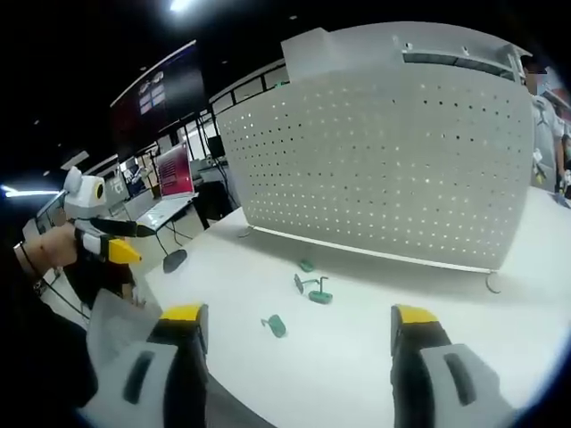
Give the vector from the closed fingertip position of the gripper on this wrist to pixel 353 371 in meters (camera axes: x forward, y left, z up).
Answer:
(0.061, -0.067, -0.155)

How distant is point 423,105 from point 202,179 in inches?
139.95

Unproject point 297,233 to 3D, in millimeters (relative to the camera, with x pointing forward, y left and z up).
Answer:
(497, -1, -37)

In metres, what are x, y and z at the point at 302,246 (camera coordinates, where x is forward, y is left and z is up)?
(0.475, -0.013, -0.070)

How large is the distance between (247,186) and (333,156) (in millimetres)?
279

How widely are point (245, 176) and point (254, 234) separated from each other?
182mm

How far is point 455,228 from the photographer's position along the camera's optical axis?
0.834 ft

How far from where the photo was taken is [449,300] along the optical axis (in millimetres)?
232

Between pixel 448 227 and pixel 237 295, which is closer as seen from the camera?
pixel 448 227

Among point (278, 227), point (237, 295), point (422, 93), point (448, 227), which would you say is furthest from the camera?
point (278, 227)

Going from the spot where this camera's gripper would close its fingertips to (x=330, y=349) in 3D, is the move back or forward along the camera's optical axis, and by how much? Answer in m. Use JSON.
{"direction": "forward", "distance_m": 0.101}

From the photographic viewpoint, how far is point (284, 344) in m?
0.251

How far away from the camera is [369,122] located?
26.3cm

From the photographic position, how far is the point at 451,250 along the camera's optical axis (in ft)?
0.899

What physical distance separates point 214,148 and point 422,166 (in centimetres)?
308.2

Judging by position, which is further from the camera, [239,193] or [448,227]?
[239,193]

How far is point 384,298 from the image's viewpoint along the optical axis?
0.288 metres

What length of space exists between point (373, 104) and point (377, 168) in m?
0.110

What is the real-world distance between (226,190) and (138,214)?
2512 mm

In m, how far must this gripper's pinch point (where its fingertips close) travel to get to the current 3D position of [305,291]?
0.234

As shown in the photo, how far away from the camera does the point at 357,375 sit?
0.593 ft

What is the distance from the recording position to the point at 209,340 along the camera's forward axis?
26.6cm

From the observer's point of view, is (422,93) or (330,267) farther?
(330,267)

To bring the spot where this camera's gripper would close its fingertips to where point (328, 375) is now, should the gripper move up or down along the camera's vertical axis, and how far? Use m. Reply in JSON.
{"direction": "down", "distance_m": 0.161}

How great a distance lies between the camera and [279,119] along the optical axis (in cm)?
35.2

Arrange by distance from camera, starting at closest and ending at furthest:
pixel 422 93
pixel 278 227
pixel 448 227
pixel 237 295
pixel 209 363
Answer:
pixel 422 93 → pixel 209 363 → pixel 448 227 → pixel 237 295 → pixel 278 227

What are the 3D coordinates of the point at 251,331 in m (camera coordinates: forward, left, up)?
(0.281, 0.080, -0.196)
